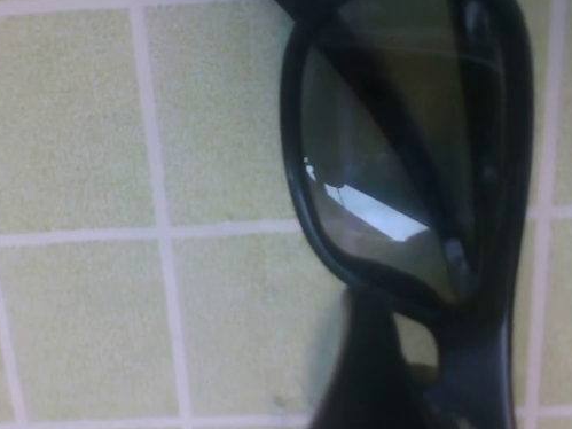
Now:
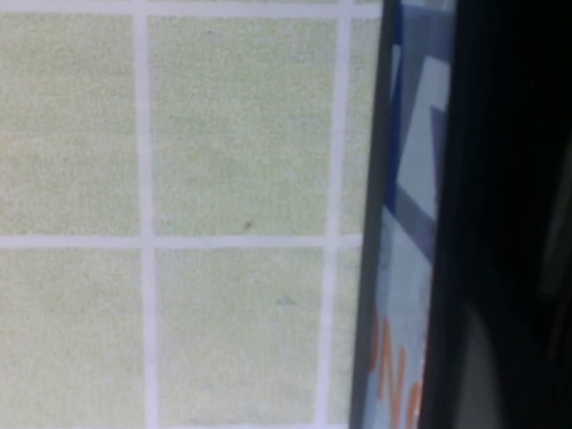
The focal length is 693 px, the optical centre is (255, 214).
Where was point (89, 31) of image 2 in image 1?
out of view
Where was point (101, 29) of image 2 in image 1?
out of view
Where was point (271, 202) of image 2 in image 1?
out of view
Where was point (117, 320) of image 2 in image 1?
out of view
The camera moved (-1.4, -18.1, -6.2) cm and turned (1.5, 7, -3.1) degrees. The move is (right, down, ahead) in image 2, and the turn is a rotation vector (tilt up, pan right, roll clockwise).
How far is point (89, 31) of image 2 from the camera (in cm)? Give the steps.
Match in image 1: out of view, so can't triangulate
Estimated depth ≈ 13.2 cm
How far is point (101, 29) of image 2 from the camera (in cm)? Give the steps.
Match in image 1: out of view, so can't triangulate
Estimated depth ≈ 13.2 cm
